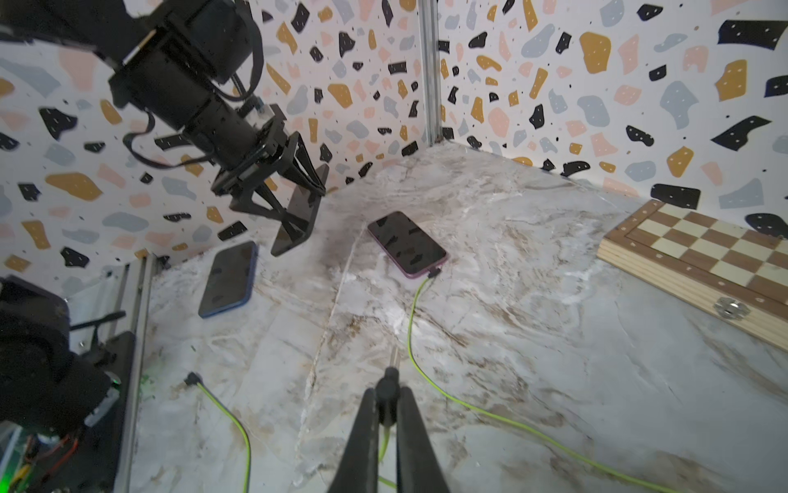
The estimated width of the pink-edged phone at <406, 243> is 7.2 cm.
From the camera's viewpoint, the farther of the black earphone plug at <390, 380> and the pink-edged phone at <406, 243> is the pink-edged phone.
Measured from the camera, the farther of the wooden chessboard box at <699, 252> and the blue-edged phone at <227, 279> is the blue-edged phone.
